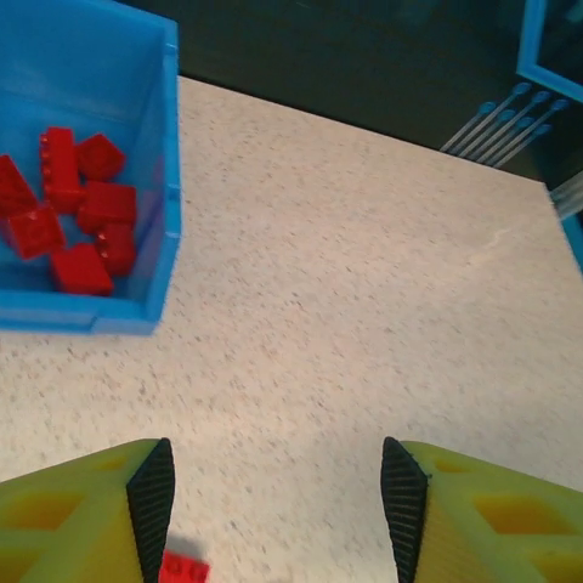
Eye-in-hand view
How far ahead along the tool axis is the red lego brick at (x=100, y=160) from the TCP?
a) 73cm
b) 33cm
b
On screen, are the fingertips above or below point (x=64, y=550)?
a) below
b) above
b
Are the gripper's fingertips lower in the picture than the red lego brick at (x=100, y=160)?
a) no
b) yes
b
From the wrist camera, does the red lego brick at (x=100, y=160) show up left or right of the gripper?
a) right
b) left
b
